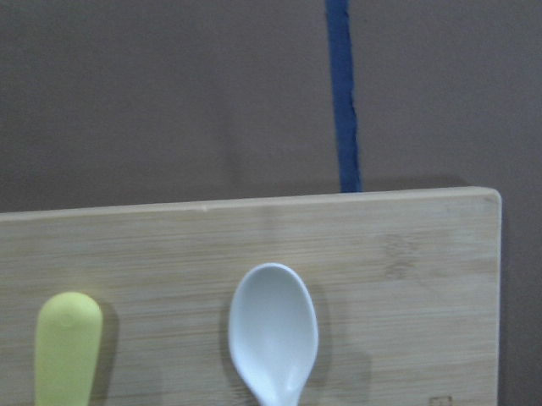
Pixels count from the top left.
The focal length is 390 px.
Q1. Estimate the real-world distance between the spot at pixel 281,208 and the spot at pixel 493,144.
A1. 99 mm

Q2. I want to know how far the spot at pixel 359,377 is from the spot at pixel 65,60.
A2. 172 mm

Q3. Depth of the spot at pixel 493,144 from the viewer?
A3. 172 mm

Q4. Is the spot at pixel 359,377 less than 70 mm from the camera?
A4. Nope

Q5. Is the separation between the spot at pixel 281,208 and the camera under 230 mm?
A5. Yep

